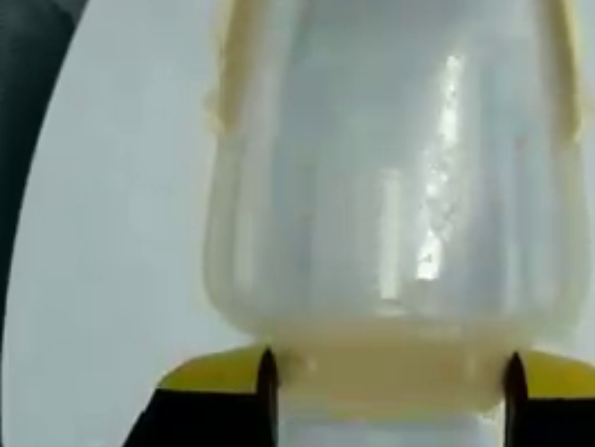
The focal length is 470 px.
- lens-to-container at [403, 113] distance: 181 millimetres
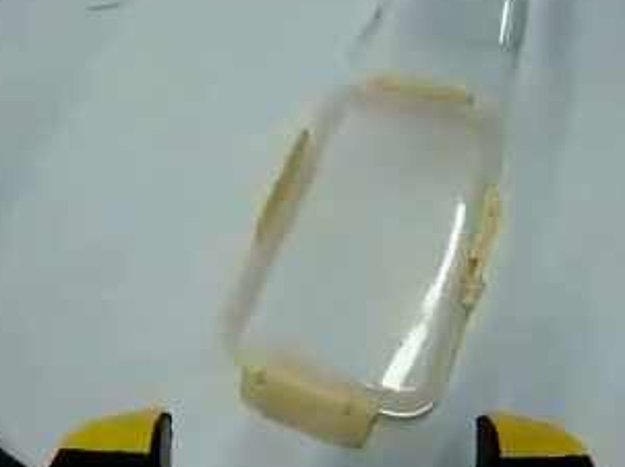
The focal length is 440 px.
- lens-to-yellow latches at [311, 403] distance: 180 millimetres
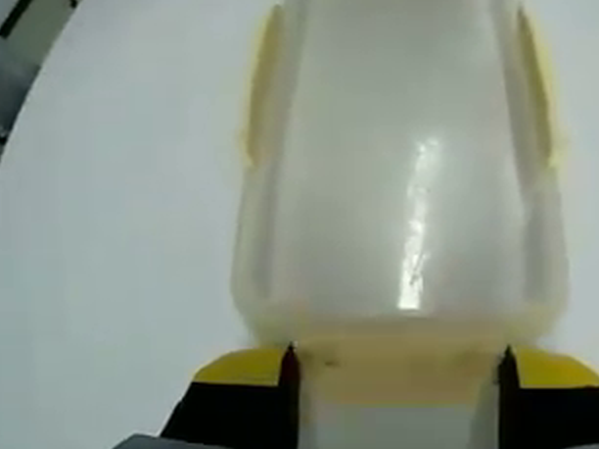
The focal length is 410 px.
- lens-to-spot at pixel [496, 251] distance: 125 millimetres
